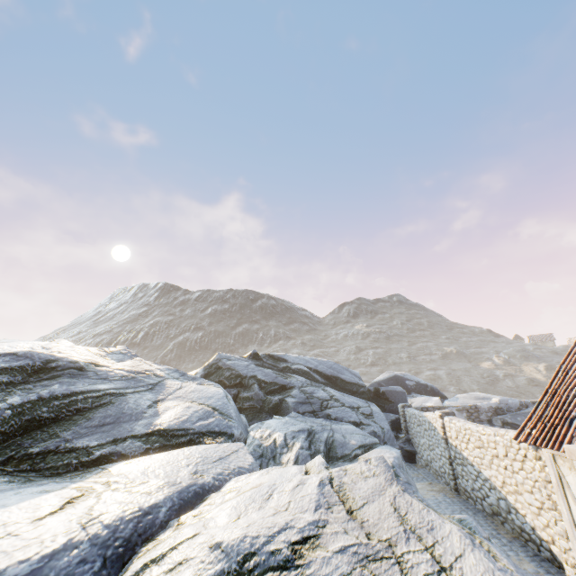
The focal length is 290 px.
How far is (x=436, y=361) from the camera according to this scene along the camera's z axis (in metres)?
67.4

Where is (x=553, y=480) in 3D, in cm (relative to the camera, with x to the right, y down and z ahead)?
(628, 455, 682)

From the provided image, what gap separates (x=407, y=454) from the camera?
17453mm

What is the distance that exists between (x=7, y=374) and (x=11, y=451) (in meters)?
2.72

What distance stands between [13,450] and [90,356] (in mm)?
5802

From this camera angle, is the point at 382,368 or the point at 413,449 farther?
the point at 382,368

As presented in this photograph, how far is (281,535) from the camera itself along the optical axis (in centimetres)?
318

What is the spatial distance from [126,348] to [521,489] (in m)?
16.8

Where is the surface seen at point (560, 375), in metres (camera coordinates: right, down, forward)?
(7.68, 2.48, 8.12)

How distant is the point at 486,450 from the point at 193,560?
10786mm

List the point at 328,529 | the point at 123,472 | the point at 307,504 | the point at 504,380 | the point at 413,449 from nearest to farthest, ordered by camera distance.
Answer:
the point at 328,529 < the point at 307,504 < the point at 123,472 < the point at 413,449 < the point at 504,380

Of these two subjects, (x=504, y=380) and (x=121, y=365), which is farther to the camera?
(x=504, y=380)

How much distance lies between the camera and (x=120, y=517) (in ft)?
13.6

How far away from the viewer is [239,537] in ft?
10.4

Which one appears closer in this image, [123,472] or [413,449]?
[123,472]

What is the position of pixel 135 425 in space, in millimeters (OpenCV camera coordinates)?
(-4378, 3939, 8266)

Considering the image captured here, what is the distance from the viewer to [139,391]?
1052cm

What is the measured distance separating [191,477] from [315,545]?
3.38 meters

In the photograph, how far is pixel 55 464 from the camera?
6.48m

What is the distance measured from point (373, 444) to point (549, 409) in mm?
5825

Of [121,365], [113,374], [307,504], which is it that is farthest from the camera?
[121,365]

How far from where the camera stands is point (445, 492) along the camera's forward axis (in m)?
12.5

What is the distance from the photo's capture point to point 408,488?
391 centimetres
